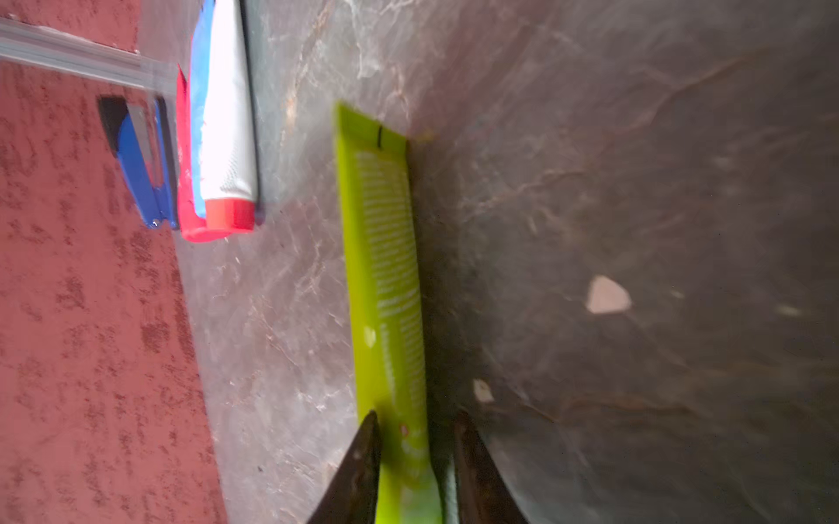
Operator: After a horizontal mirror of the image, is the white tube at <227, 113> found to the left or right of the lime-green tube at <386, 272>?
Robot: Right
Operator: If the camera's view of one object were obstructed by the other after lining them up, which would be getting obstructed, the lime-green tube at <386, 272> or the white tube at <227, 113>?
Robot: The white tube
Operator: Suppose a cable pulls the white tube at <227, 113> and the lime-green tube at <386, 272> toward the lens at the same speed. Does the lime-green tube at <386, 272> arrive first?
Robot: Yes
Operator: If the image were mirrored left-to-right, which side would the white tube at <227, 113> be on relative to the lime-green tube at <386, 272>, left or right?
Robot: Right
